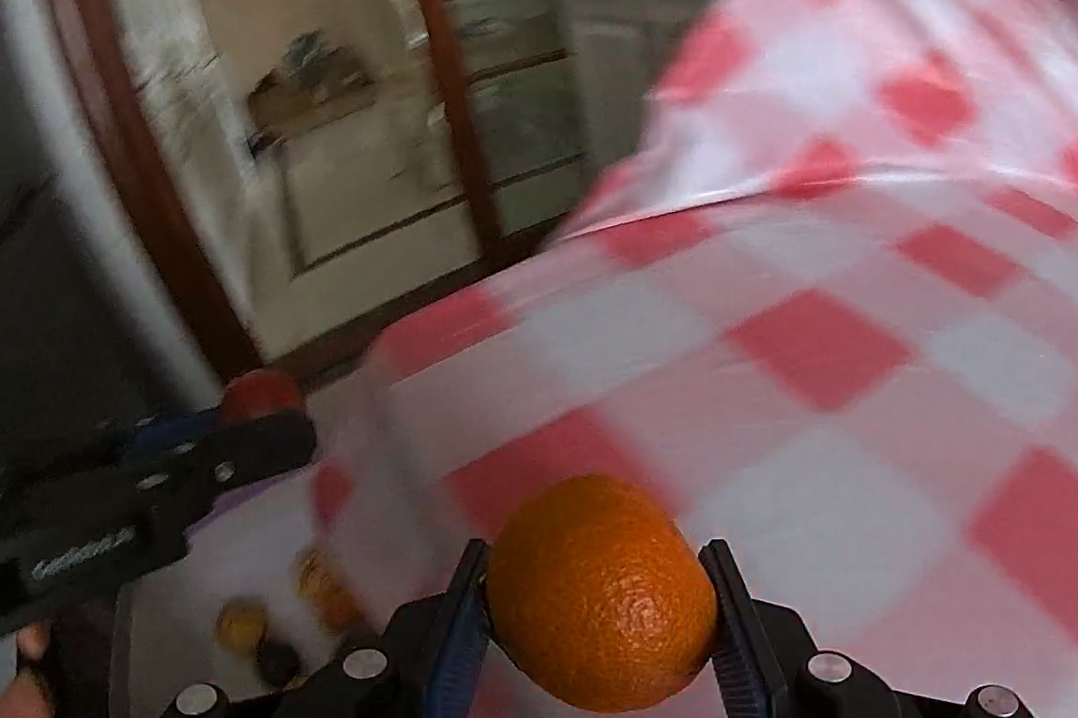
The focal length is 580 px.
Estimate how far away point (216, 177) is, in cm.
176.0
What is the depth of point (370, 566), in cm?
20.7
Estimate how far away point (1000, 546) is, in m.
0.13
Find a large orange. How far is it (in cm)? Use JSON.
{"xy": [600, 597], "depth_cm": 8.9}
